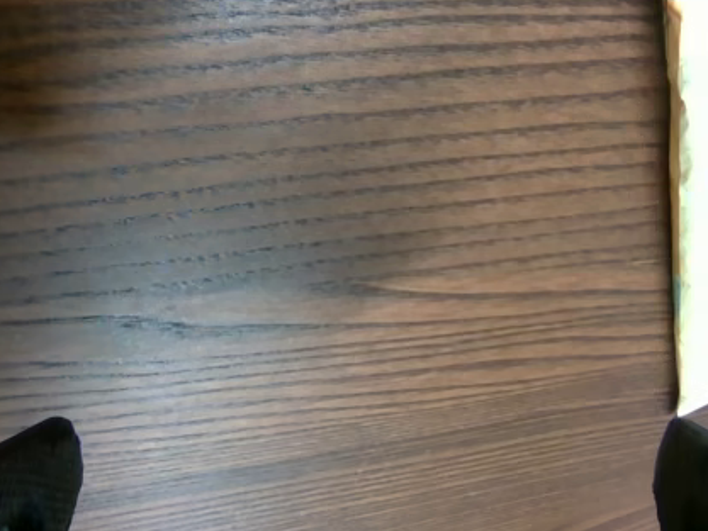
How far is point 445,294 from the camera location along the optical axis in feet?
0.591

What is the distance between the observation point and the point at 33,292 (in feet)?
0.445

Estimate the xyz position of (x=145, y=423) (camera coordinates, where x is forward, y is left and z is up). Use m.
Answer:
(0.168, 0.063, -0.048)

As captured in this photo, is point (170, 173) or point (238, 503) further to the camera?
point (238, 503)

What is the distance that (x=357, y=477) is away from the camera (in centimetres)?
21.5

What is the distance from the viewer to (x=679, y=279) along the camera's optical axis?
0.694ft

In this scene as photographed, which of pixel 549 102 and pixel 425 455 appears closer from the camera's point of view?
pixel 549 102

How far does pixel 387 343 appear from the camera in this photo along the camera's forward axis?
183 mm

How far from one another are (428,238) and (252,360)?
6.5cm

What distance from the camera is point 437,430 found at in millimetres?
216

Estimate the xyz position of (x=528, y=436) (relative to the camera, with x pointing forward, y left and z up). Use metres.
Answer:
(0.240, -0.076, -0.074)

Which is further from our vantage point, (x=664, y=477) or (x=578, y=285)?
(x=578, y=285)

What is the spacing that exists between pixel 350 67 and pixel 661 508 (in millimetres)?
109

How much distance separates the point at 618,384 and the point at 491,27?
0.568 feet

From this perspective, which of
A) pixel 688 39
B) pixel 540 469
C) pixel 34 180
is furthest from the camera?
pixel 540 469

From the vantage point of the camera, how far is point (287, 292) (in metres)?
0.160

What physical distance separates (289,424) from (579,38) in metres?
0.148

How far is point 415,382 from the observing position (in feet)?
0.648

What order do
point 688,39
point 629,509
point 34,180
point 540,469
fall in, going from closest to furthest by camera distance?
point 34,180, point 688,39, point 540,469, point 629,509

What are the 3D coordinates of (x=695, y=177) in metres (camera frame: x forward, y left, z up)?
(0.182, -0.114, 0.030)

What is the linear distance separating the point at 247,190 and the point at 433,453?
0.458 ft

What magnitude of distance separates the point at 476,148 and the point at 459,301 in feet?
0.175

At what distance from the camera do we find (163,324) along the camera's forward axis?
15.3cm
